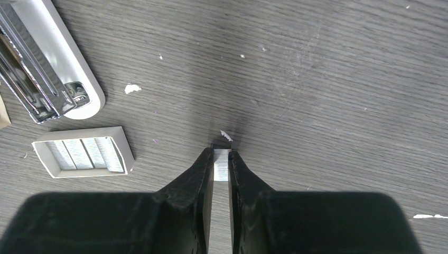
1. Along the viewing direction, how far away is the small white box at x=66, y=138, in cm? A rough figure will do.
14 cm.
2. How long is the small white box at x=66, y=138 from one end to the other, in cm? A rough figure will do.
6 cm.
